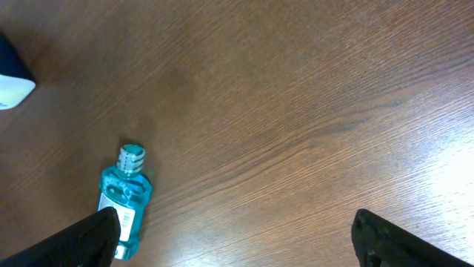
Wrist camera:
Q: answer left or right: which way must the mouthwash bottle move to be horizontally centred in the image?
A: Right.
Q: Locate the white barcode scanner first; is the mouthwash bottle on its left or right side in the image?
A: Right.
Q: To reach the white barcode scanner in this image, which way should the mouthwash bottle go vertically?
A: Up.
